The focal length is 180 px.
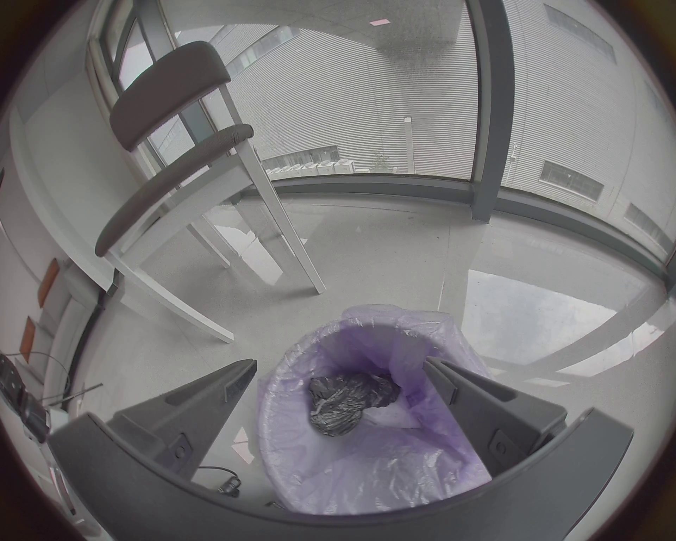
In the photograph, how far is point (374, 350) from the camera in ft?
0.687

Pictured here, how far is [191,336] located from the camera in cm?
55.3

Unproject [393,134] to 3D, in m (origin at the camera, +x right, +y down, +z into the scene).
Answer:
(0.212, -0.516, 0.577)

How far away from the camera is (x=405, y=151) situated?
0.613 m

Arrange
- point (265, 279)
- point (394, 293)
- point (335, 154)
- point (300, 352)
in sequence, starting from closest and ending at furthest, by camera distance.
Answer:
1. point (300, 352)
2. point (394, 293)
3. point (265, 279)
4. point (335, 154)

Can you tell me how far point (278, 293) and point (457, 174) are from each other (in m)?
0.775

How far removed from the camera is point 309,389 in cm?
21.8

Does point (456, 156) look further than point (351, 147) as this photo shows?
No

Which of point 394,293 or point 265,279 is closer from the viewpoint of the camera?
point 394,293

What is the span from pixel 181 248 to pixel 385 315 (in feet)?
4.701

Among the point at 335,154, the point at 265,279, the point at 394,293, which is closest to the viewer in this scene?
the point at 394,293

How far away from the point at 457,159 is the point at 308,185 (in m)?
0.699

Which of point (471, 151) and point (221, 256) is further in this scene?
point (221, 256)

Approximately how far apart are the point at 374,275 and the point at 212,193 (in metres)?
0.431

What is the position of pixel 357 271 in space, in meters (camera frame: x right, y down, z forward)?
(0.061, -0.001, 0.543)

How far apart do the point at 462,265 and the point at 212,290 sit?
35.35 inches

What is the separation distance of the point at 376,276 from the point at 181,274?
3.353 ft

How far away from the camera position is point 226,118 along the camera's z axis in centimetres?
76.4

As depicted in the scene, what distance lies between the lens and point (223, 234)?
3.085 ft

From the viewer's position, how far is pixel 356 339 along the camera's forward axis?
20.2cm

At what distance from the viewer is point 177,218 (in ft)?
0.784

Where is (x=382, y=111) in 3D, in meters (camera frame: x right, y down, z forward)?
(0.168, -0.590, 0.534)

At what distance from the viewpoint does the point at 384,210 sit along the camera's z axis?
68.7cm
